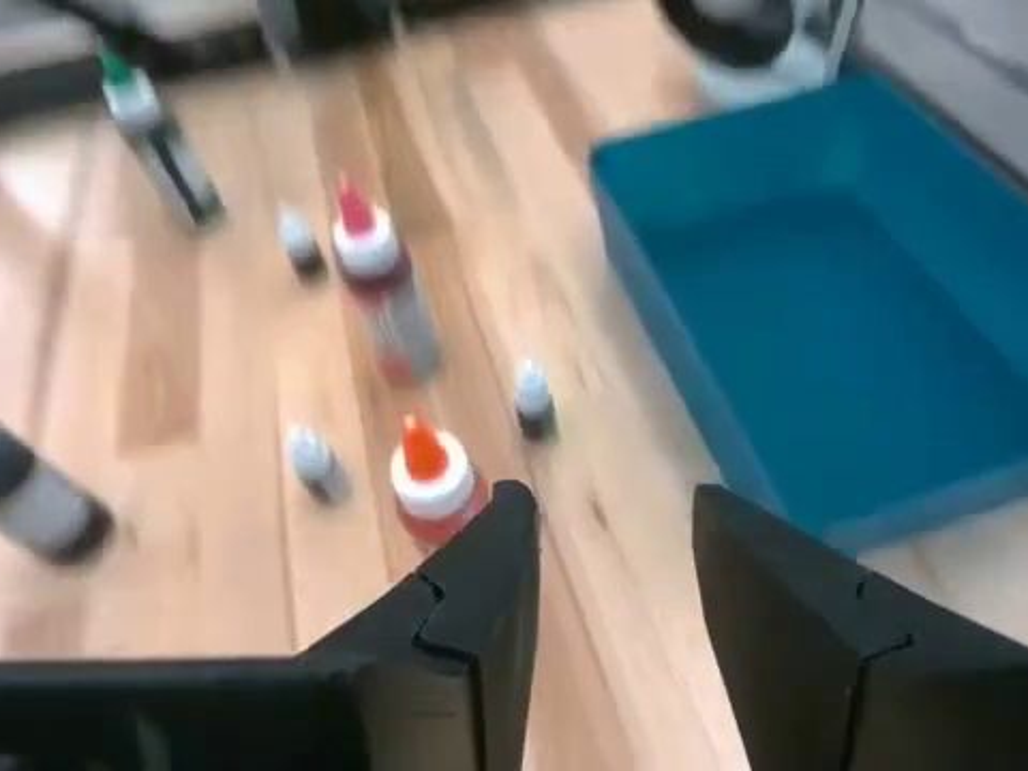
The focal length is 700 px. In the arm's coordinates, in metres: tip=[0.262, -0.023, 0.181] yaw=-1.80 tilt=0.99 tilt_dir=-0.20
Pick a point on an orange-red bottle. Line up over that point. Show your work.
Orange-red bottle: pixel (431, 476)
Spot straight below the gripper: (603, 744)
Offset right in the picture ≈ -0.057 m
Offset up in the picture ≈ 0.068 m
Picture right, in the arm's axes = (cos(yaw), sin(yaw)) = (cos(-1.80), sin(-1.80)) = (-0.227, -0.974)
Picture up, in the arm's axes = (-sin(yaw), cos(yaw)) = (0.974, -0.227)
Move = offset right * picture right + offset up * picture up = -0.057 * (-0.227, -0.974) + 0.068 * (0.974, -0.227) = (0.079, 0.040) m
Target = tip + move = (0.262, -0.023) + (0.079, 0.040) = (0.341, 0.017) m
Distance to move = sqrt(0.079^2 + 0.040^2) = 0.089 m
Already lined up (within 0.02 m)? 0.089 >= 0.02, so no
